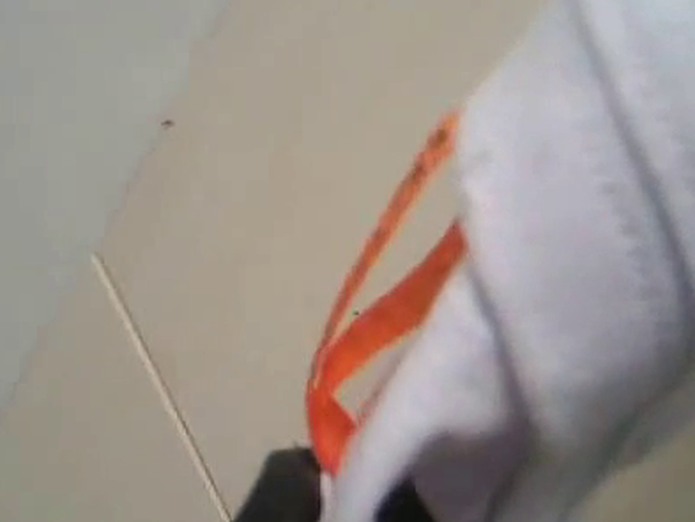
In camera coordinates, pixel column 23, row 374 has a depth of 0.681 meters.
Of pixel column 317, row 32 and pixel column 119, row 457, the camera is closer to pixel column 317, row 32.
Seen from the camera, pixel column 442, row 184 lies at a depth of 0.432 meters.
